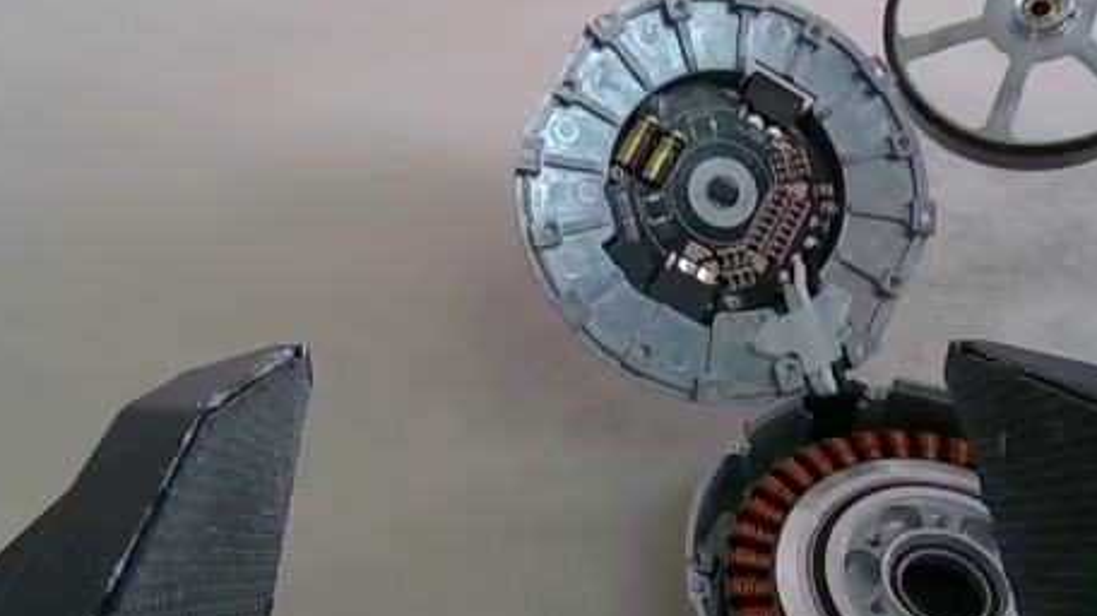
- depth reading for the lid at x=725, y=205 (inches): 8.1
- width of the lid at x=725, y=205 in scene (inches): 3.3
